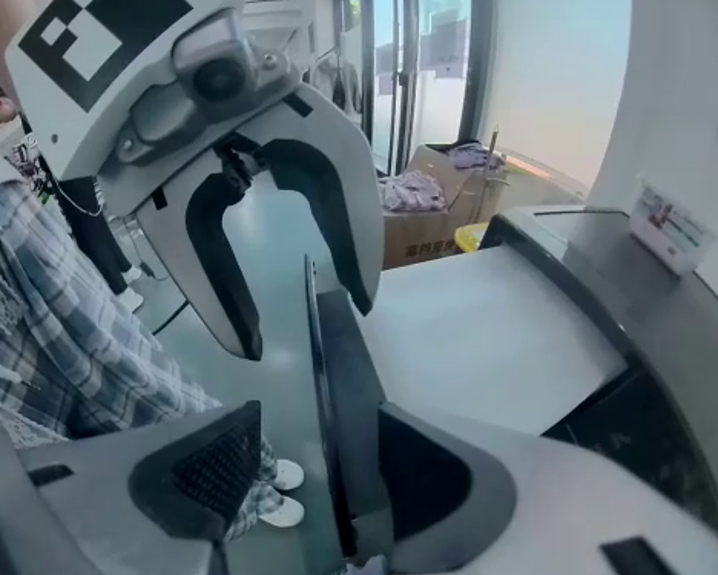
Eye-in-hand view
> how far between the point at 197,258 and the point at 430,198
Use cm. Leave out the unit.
120.3
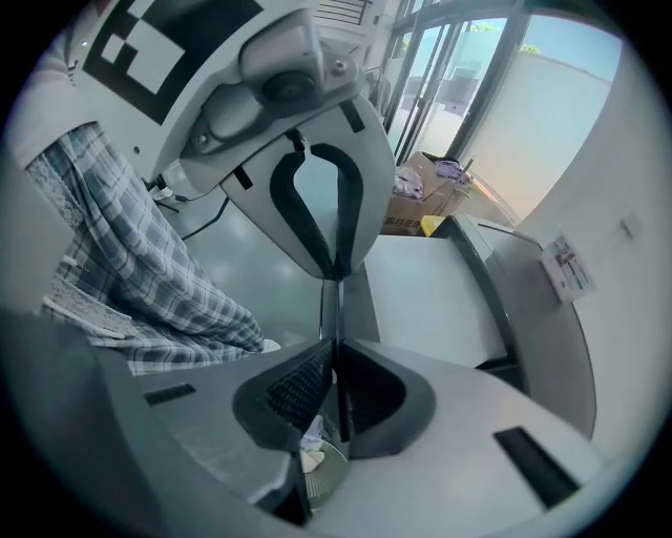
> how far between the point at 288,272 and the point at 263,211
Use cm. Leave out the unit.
102.6
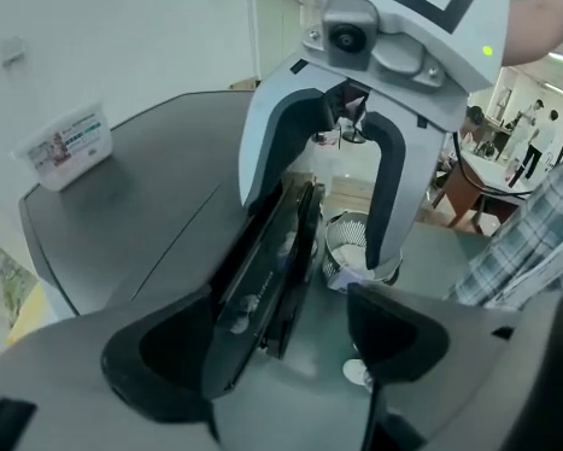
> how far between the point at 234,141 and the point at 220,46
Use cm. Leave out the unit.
151.9
